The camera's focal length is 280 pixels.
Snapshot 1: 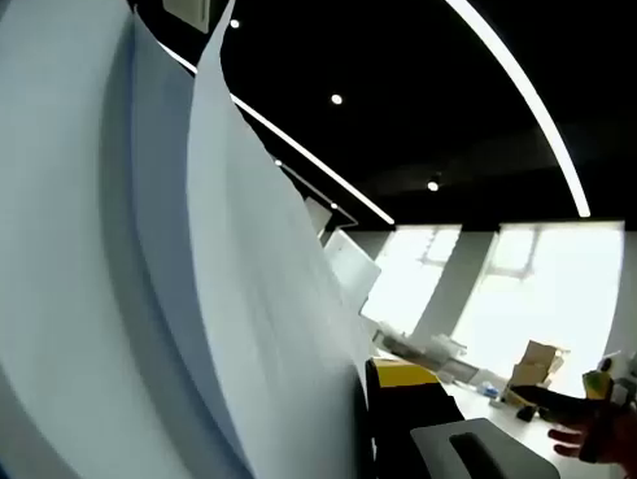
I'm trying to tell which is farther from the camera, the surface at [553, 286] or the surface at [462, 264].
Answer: surface at [462, 264]
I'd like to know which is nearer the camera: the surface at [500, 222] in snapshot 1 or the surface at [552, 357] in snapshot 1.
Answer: surface at [552, 357] in snapshot 1
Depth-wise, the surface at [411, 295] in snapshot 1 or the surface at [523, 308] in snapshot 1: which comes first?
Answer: surface at [523, 308] in snapshot 1
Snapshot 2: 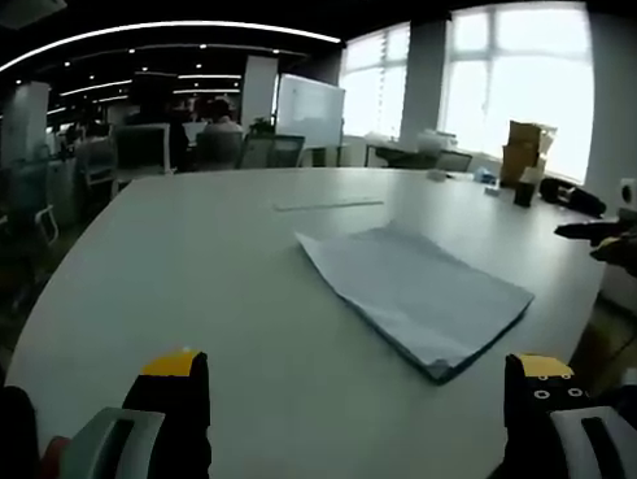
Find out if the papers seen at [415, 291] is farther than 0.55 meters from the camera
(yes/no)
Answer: No
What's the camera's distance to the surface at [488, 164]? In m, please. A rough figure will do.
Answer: 2.2
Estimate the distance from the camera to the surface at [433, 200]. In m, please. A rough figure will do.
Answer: 0.8
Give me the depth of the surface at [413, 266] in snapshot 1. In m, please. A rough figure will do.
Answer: 4.1
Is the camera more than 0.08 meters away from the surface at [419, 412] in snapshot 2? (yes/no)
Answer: Yes
